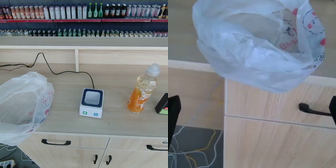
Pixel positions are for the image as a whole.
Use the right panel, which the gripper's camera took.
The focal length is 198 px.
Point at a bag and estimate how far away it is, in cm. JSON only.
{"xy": [256, 40], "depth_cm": 28.5}
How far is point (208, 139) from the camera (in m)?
1.305
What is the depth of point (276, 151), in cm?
57.2
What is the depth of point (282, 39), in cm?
40.4
